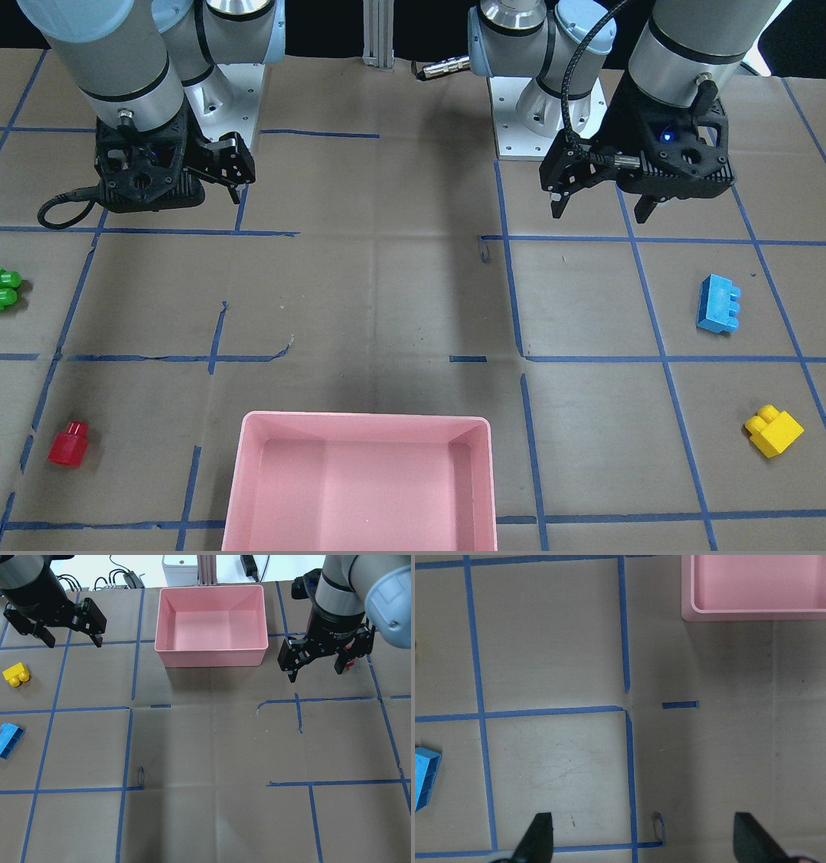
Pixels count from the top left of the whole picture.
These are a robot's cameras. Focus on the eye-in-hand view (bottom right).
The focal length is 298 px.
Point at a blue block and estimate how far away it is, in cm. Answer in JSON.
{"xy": [424, 776], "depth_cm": 46.9}
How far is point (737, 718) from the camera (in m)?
0.490
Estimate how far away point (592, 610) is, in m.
0.471
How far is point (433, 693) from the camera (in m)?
0.485
